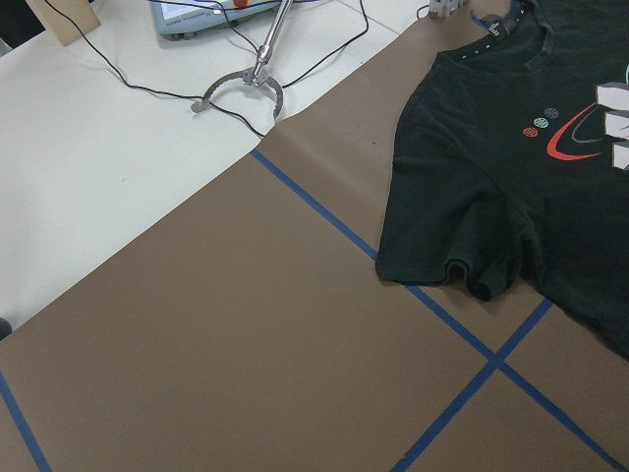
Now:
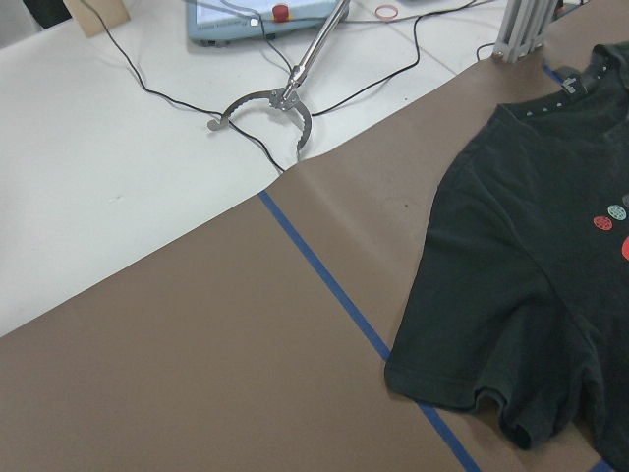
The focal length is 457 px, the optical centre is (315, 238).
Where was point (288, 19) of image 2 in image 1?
[247, 5]
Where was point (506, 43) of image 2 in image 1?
[439, 2]
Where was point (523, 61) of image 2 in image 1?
[454, 14]
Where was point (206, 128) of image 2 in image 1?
[190, 111]
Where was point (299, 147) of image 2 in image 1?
[275, 115]
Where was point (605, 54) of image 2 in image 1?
[521, 0]
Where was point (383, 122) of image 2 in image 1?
[345, 79]
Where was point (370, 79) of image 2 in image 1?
[327, 49]
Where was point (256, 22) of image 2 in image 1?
[218, 11]
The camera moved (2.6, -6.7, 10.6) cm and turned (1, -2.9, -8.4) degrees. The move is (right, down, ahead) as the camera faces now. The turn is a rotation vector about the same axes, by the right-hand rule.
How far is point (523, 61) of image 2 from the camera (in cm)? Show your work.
In image 1: (454, 14)
Lens distortion: small
With the camera's turn undone = (454, 14) rotated by (-1, 2.9, 8.4) degrees = (510, 44)
Shift in y = 44 - 61 = -17 px
Pixels from centre = 44 - 238 = -194 px
Depth = (focal length * move down - pixels from centre * move ahead) / shift = (457 * (-6.7) - (-194) * 10.6) / (-17) = (-3061.9 - (-2056.4)) / (-17) = -1005.5 / (-17) = 59.1 cm
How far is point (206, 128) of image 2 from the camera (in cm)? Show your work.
In image 1: (190, 111)
Lens distortion: small
With the camera's turn undone = (190, 111) rotated by (-1, 2.9, 8.4) degrees = (234, 106)
Shift in x = 234 - 206 = 28 px
Pixels from centre = 234 - 315 = -81 px
Depth = (focal length * move right - pixels from centre * move ahead) / shift = (457 * 2.6 - (-81) * 10.6) / 28 = (1188.2 - (-858.6)) / 28 = 2046.8 / 28 = 73.1 cm
